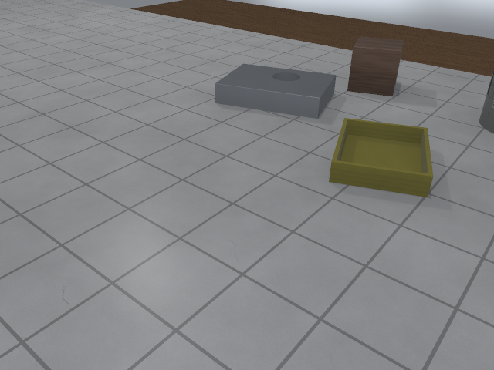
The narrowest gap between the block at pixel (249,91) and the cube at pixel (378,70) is 1.8 cm.
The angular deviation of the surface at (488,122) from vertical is 1 deg.
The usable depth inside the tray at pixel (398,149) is 1.4 cm.
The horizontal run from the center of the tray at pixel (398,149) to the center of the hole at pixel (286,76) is 16.2 cm.
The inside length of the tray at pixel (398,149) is 7.7 cm.
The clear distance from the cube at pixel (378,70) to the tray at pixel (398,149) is 11.7 cm.
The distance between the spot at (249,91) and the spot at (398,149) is 15.5 cm.
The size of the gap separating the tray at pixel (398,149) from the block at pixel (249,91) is 4.0 cm.
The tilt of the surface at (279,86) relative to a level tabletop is 0 deg.
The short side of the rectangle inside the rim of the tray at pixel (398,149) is 6.2 cm.
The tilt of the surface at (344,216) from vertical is 90 deg.
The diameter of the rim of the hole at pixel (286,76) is 3.0 cm.
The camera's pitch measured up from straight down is 58 deg.
